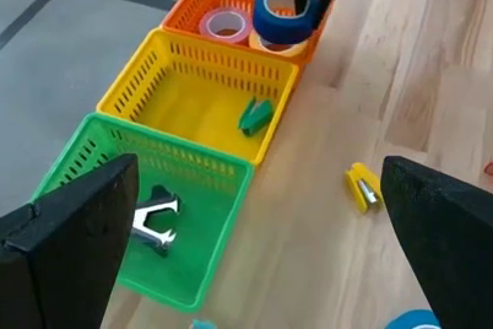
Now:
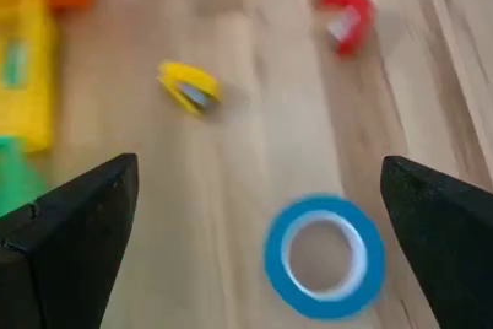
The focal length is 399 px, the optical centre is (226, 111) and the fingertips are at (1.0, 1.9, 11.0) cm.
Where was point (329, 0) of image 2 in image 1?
out of view
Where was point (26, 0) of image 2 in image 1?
[288, 81]
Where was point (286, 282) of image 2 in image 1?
out of view
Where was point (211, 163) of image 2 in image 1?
[360, 248]
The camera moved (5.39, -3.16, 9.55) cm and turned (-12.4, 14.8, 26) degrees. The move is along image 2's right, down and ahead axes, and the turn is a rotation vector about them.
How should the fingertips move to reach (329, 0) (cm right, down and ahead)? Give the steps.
Match in image 1: out of view, so can't triangulate
Depth ≈ 27.9 cm
Right of the camera = (x - centre x) · depth / focal length = (329 - 226) · 27.9 / 399 = 7.2 cm
Down from the camera = (y - centre y) · depth / focal length = (0 - 111) · 27.9 / 399 = -7.8 cm
Offset = (right, down, depth) - fingertips = (7.2, -7.8, 27.9) - (1.0, 1.9, 11.0) = (6.2, -9.7, 16.9) cm
Between the fingers? no
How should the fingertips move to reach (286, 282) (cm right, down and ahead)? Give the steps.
Match in image 1: out of view, so can't triangulate
Depth ≈ 20.3 cm
Right of the camera = (x - centre x) · depth / focal length = (286 - 226) · 20.3 / 399 = 3.1 cm
Down from the camera = (y - centre y) · depth / focal length = (282 - 111) · 20.3 / 399 = 8.7 cm
Offset = (right, down, depth) - fingertips = (3.1, 8.7, 20.3) - (1.0, 1.9, 11.0) = (2.1, 6.8, 9.3) cm
Between the fingers? no
